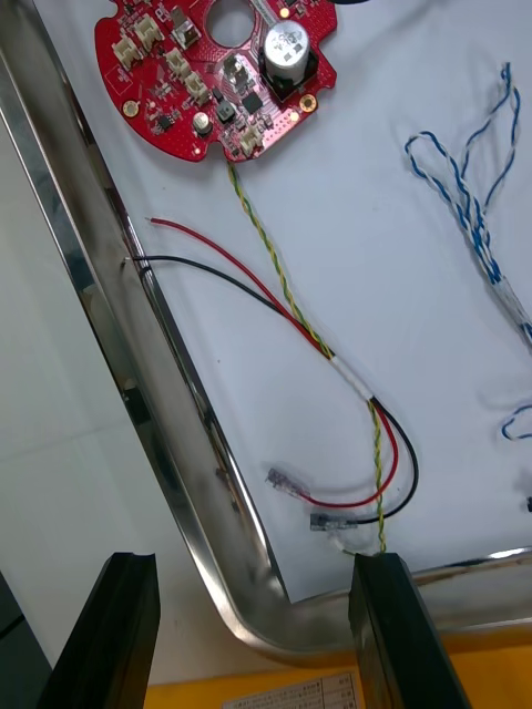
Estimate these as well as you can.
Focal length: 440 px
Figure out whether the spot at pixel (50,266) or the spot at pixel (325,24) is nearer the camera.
the spot at pixel (325,24)
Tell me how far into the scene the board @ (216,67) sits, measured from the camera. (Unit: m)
0.164 m
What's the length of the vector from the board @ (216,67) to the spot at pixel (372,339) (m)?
0.123 m
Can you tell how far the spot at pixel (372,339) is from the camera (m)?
0.186 m
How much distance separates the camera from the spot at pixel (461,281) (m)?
0.174 m
